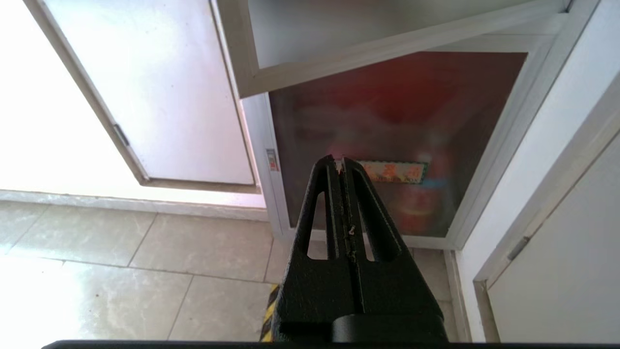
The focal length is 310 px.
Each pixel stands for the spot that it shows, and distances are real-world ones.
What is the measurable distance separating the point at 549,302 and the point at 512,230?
168 mm

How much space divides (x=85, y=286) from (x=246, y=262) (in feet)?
2.157

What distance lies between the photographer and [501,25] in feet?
1.709

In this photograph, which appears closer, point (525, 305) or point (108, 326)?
point (525, 305)

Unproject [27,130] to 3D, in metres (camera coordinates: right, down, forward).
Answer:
(-1.143, -0.178, 1.257)

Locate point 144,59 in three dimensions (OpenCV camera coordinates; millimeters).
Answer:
(-540, -368, 1003)

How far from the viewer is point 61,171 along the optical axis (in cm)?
142.0

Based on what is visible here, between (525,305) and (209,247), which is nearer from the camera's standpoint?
(525,305)

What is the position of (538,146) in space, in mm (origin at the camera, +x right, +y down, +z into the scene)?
(478, -62, 675)

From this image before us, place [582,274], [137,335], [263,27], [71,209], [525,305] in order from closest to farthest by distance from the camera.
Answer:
[263,27]
[582,274]
[525,305]
[137,335]
[71,209]

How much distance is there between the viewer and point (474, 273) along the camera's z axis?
983 mm

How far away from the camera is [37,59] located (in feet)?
3.340

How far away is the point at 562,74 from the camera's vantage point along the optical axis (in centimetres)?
60.8

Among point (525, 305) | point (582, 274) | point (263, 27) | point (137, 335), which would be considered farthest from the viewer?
point (137, 335)

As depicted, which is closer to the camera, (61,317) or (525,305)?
(525,305)

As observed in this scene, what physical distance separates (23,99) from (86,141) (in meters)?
0.232

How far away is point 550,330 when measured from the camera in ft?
2.120

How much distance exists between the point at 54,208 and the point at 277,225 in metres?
1.237

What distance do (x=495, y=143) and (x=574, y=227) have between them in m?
0.267

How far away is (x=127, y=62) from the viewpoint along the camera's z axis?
101.6 cm

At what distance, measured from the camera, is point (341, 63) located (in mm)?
457

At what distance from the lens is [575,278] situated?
1.904ft

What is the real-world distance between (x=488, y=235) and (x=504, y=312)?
20.1cm
